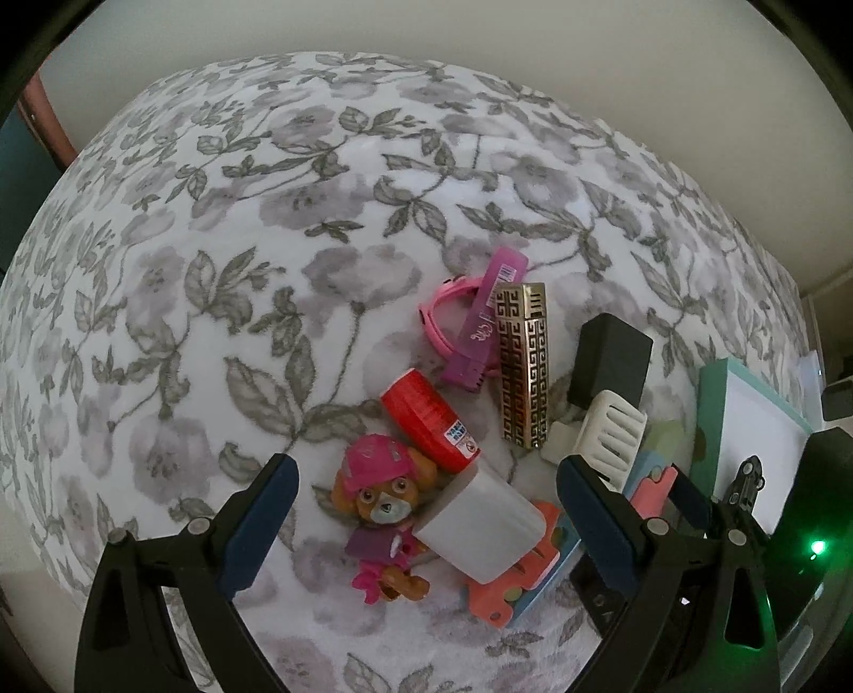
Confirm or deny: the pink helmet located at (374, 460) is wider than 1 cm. Yes.
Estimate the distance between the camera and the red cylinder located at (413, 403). About 14.5 cm.
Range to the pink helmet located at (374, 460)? About 12.6 cm.
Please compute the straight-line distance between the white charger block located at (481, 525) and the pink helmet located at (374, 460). About 5.0 cm.
